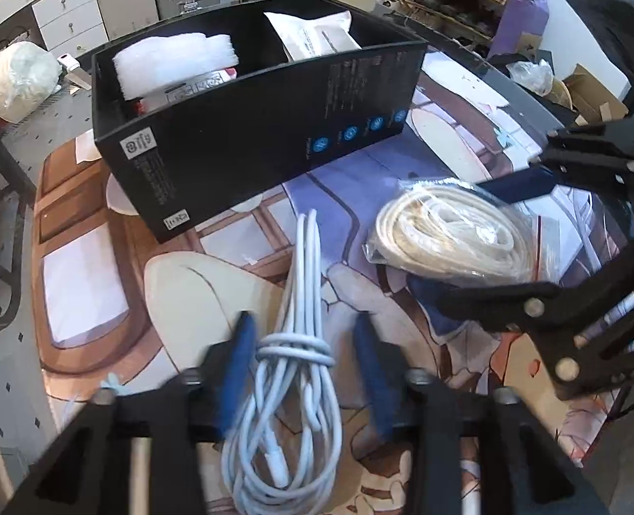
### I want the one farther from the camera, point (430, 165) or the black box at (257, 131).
point (430, 165)

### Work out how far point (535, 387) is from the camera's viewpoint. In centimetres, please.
11.9

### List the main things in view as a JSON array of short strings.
["open black box", "bundled white cable", "coiled cable in a clear plastic bag", "table with a colorful cartoon-like surface", "black and blue gripper fingers", "white drawers"]

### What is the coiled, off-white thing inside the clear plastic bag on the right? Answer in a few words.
A coiled cable or cord

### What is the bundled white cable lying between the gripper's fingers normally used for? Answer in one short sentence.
It is normally used to connect electronic devices for power or data.

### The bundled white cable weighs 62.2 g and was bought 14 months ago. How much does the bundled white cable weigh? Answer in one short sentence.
The bundled white cable weighs 62.2 g.

